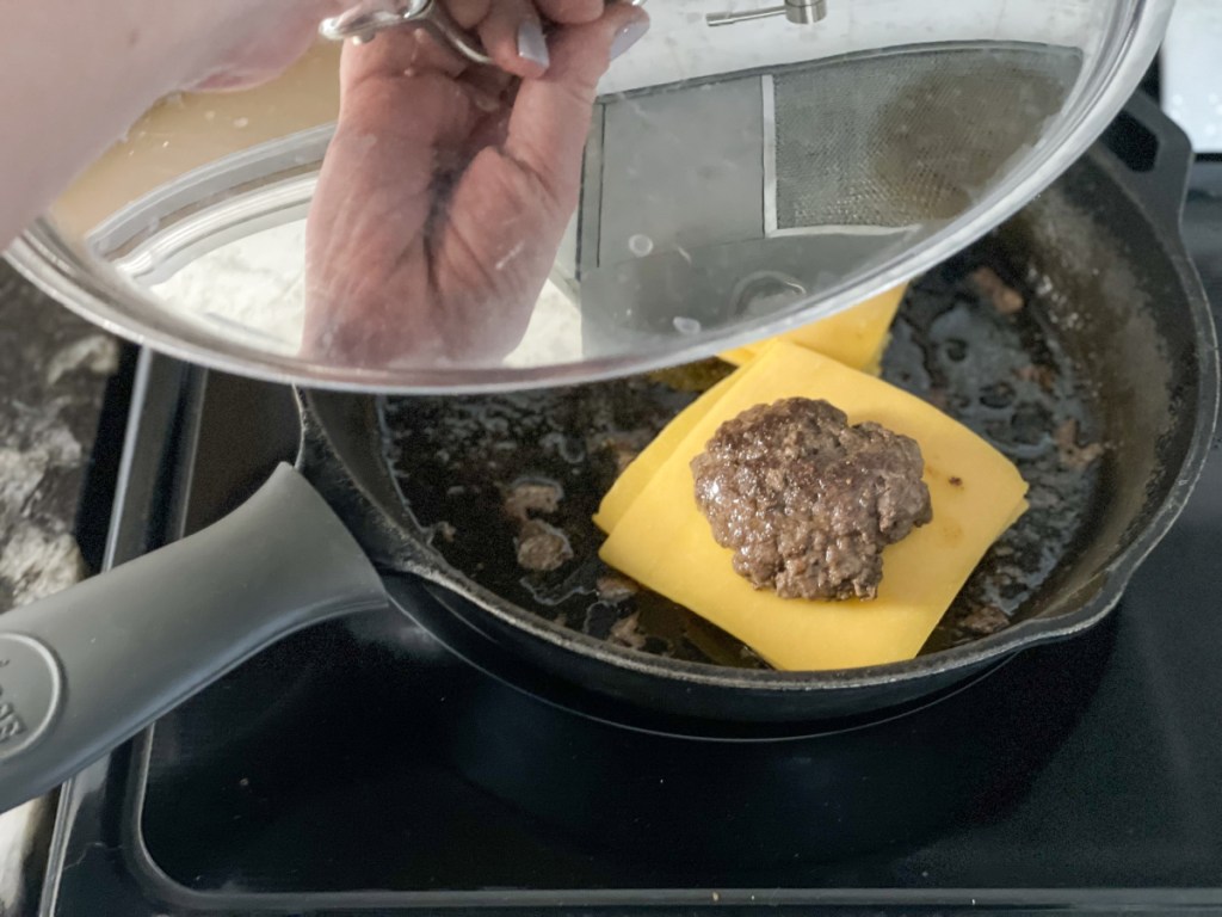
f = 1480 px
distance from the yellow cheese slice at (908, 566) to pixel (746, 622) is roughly 50 millimetres
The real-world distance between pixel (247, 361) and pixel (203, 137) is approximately 53 millimetres.
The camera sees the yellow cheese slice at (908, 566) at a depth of 421 millimetres.
